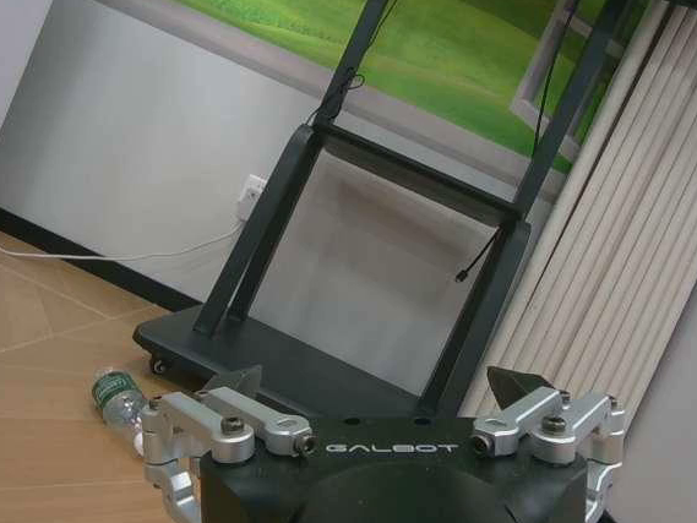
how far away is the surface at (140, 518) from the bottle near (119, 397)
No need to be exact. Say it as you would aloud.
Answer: Nineteen centimetres.
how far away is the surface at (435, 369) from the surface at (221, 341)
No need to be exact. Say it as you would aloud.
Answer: Fifty-two centimetres.
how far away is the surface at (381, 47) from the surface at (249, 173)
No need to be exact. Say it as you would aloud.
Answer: Forty-nine centimetres.
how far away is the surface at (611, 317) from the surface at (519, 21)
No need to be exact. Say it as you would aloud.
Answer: Seventy-nine centimetres.
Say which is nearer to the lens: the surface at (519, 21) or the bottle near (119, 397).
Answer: The bottle near (119, 397).
